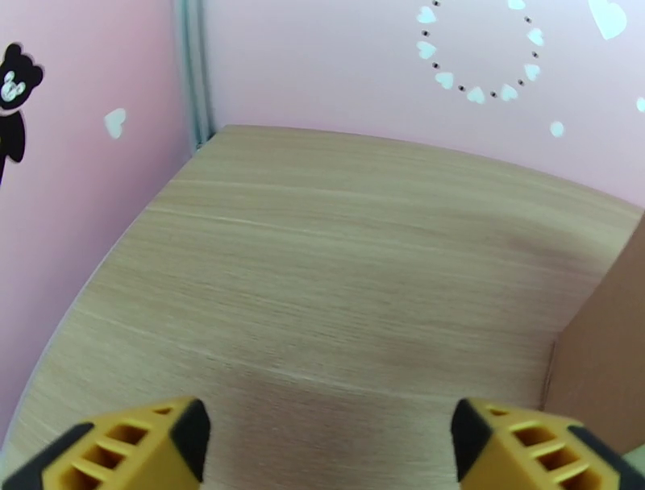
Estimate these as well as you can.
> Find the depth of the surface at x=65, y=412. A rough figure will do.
15 cm
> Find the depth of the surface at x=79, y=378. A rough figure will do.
17 cm
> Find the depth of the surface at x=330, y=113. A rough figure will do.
43 cm
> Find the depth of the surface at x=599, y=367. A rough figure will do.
12 cm
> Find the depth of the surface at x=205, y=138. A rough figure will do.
45 cm
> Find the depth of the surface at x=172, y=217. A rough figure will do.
29 cm
